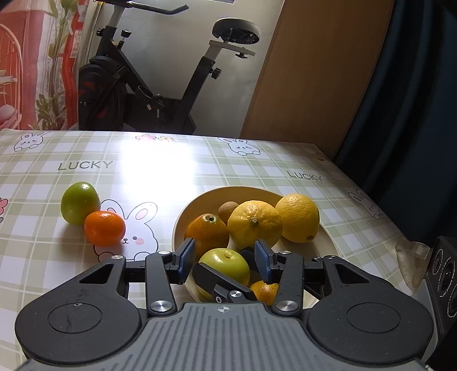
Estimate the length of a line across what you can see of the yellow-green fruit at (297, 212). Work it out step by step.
Real size ≈ 6.0 cm
Edge pixels: (293, 193), (305, 242)
Apparent size = √((305 − 293)² + (242 − 193)²) = 50 px
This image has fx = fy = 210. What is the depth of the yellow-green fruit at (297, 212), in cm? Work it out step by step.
Distance = focal length × real size ÷ apparent size = 210 × 6.0 ÷ 50 = 25.2 cm
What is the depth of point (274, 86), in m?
0.546
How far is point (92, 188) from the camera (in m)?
0.199
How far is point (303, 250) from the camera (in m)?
0.250
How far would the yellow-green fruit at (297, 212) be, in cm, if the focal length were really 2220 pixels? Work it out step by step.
Distance = focal length × real size ÷ apparent size = 2220 × 6.0 ÷ 50 = 266.4 cm
